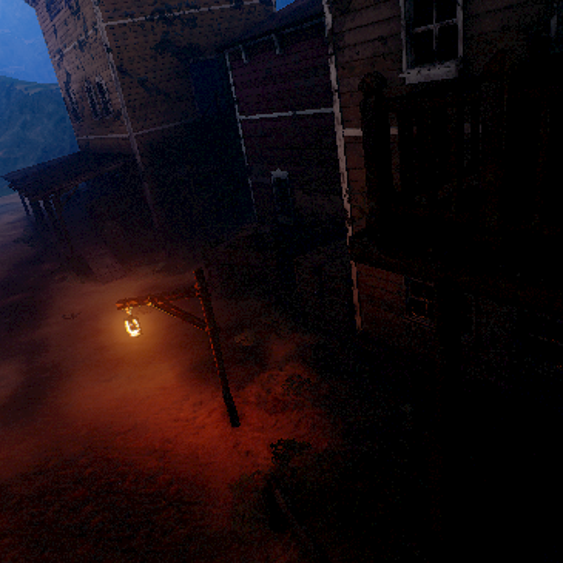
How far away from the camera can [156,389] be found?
37.5 feet

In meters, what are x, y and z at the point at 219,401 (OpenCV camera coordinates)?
(-1.38, 2.65, 10.57)

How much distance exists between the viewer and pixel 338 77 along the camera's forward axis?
8369 millimetres

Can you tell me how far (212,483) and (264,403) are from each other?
2.37m

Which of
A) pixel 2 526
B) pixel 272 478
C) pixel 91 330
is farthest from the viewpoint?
pixel 91 330

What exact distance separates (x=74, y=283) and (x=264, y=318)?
33.2 ft

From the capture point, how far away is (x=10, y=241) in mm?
29801

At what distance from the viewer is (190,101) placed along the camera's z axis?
21714mm

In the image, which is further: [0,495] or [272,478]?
[0,495]

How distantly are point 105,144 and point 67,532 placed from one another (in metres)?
20.2

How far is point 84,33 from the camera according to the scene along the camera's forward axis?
20945mm

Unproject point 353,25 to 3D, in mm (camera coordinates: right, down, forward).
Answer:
(1031, -3757, 7763)

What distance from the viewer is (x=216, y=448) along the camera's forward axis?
9.19 metres

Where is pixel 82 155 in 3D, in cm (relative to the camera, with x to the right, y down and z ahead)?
(-1101, -690, 2691)

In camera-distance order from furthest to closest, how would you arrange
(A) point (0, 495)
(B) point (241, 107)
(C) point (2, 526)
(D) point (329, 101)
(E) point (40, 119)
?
(E) point (40, 119) → (B) point (241, 107) → (D) point (329, 101) → (A) point (0, 495) → (C) point (2, 526)

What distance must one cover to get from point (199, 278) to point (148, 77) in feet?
49.6

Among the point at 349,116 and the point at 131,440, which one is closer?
the point at 349,116

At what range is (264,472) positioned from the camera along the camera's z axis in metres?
8.37

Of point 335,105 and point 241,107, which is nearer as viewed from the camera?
point 335,105

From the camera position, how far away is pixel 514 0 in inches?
230

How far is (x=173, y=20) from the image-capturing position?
20611 millimetres

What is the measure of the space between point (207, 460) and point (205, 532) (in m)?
1.66

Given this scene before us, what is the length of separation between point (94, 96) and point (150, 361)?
15252mm
